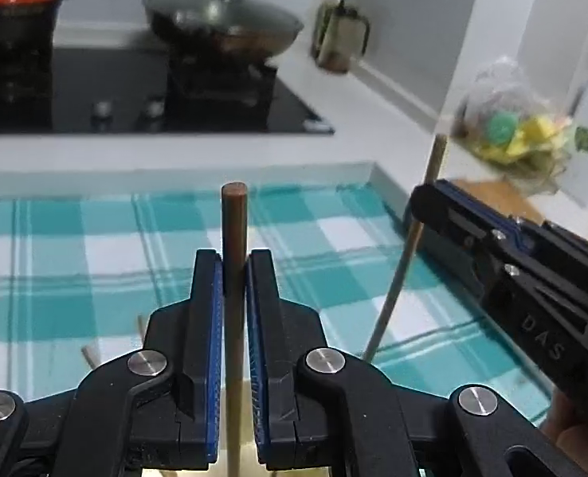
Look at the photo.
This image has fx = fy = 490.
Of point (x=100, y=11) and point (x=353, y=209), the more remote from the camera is point (x=100, y=11).
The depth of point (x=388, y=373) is 0.56 m.
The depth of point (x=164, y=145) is 0.74 m.
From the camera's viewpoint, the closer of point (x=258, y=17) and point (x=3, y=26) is point (x=3, y=26).
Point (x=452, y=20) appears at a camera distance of 0.92 m.
